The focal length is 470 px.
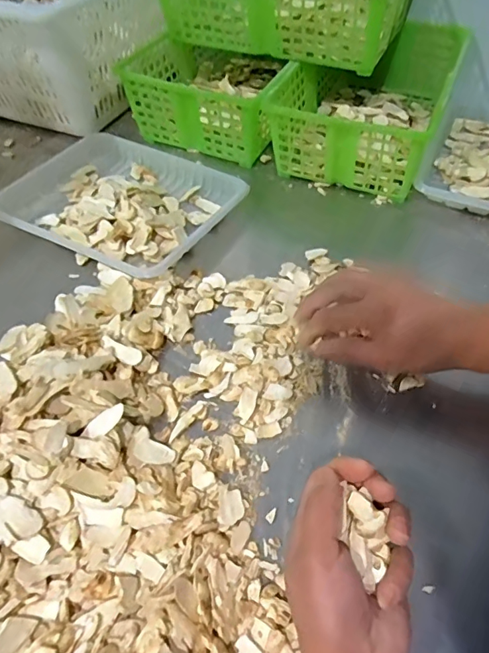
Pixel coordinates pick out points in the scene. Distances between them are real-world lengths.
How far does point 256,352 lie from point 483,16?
28.06 inches

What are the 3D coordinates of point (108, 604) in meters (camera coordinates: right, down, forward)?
(-0.090, 0.187, 0.329)

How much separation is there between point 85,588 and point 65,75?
2.070ft

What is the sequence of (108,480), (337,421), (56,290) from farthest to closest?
(56,290) > (337,421) > (108,480)

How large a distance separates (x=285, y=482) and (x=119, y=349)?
0.20 metres

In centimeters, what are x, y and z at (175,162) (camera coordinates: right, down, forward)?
(-9.1, -22.3, 64.4)

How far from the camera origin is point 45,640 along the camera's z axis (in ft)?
1.04

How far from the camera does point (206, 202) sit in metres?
0.61

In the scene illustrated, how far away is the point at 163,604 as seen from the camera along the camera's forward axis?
329 mm

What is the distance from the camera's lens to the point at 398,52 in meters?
0.76

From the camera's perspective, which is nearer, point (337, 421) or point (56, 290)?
point (337, 421)

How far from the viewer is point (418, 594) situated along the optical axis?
33.1 cm

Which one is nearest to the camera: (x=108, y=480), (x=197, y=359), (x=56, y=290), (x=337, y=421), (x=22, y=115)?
(x=108, y=480)

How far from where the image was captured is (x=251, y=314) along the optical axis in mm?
498

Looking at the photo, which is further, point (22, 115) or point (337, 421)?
point (22, 115)

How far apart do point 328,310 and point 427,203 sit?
304mm

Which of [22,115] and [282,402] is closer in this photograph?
[282,402]

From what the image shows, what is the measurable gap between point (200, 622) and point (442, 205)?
53.1cm

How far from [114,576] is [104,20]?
0.85 m

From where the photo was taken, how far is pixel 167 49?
74.7 centimetres

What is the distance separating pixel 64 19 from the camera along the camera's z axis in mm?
615

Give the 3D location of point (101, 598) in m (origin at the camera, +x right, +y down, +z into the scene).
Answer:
(-0.096, 0.185, 0.334)

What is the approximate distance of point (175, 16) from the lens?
0.69m
